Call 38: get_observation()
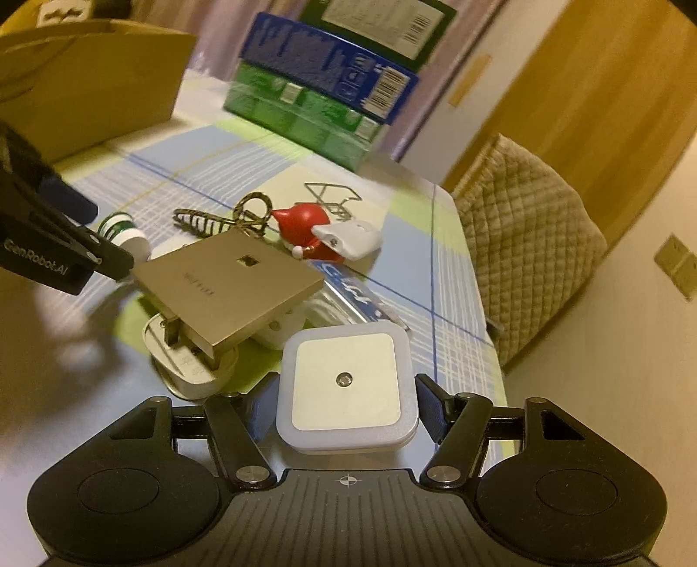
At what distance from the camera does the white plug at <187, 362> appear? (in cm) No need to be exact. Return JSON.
{"estimate_cm": 15}
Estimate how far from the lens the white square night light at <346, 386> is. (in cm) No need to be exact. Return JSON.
{"estimate_cm": 13}
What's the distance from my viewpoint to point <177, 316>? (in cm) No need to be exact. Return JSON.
{"estimate_cm": 15}
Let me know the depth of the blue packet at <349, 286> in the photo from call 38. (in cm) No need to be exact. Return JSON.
{"estimate_cm": 22}
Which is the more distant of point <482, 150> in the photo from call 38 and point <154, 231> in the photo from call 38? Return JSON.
{"estimate": "point <482, 150> in the photo from call 38"}
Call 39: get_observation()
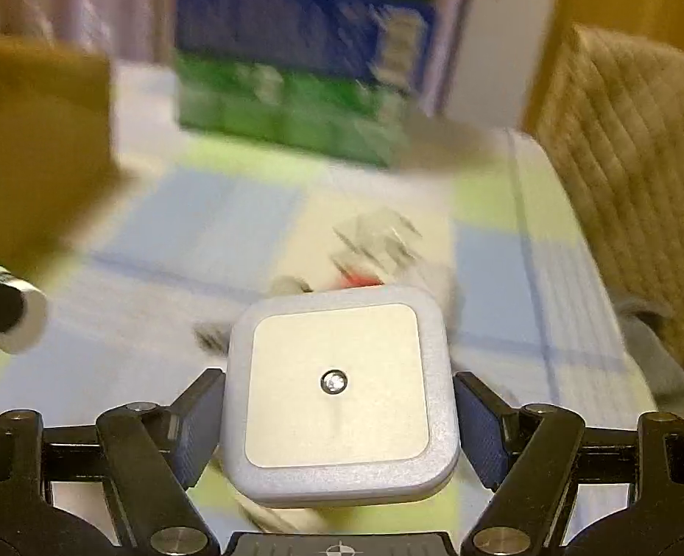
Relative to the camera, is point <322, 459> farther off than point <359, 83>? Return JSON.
{"estimate": false}
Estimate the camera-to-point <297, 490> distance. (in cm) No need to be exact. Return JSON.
{"estimate_cm": 12}
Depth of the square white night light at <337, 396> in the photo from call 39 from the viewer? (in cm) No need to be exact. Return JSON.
{"estimate_cm": 13}
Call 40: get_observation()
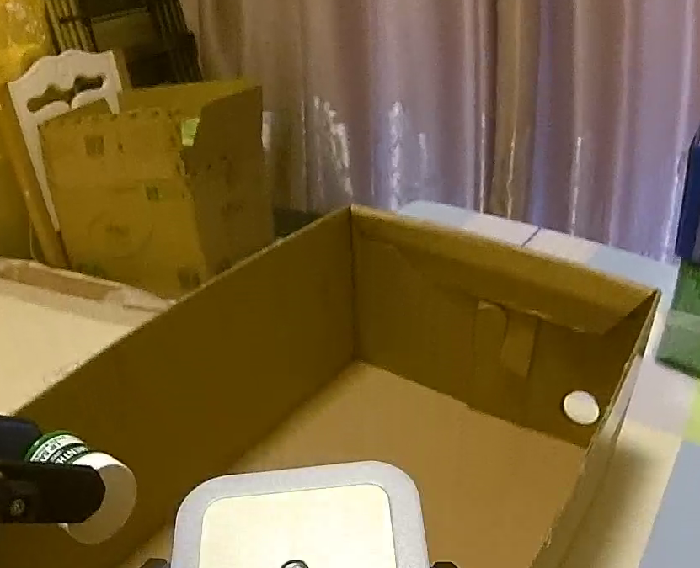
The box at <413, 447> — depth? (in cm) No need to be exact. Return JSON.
{"estimate_cm": 40}
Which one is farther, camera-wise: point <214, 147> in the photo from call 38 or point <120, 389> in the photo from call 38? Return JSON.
{"estimate": "point <214, 147> in the photo from call 38"}
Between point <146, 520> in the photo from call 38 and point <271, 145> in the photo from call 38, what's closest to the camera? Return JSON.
{"estimate": "point <146, 520> in the photo from call 38"}
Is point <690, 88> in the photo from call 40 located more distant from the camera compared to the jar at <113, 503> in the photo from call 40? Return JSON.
{"estimate": true}
